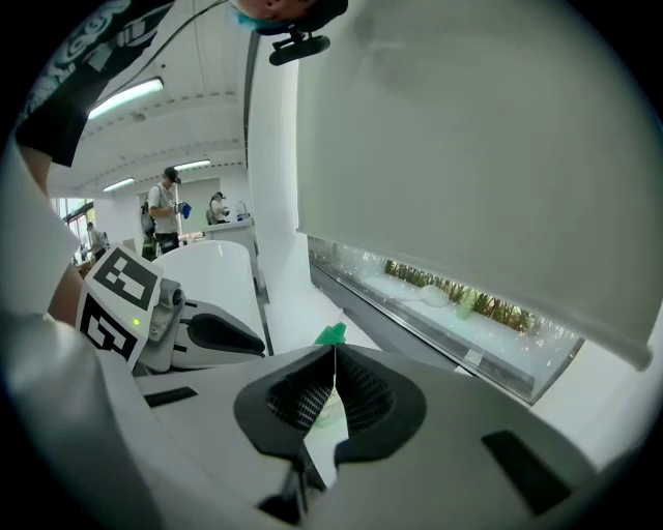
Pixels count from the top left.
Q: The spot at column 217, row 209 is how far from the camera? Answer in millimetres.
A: 3347 millimetres
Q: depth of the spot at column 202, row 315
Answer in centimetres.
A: 14.8 centimetres
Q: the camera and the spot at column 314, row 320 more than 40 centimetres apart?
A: yes
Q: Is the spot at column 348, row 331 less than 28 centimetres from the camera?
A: no
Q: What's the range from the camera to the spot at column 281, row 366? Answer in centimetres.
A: 6.7 centimetres
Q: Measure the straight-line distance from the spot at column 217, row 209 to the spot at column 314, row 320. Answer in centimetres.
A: 433.5 centimetres
